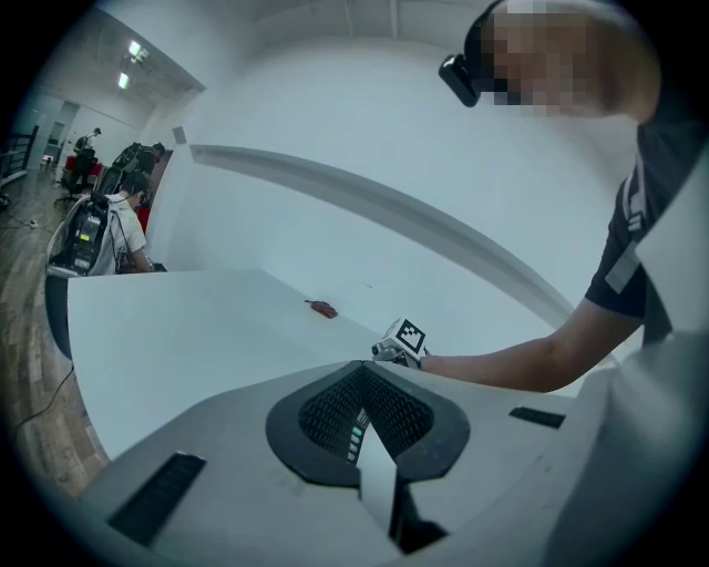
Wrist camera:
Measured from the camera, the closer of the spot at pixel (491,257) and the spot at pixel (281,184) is the spot at pixel (491,257).
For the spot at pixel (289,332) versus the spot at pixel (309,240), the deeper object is the spot at pixel (309,240).
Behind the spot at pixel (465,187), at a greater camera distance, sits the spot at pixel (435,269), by 21.3 cm.
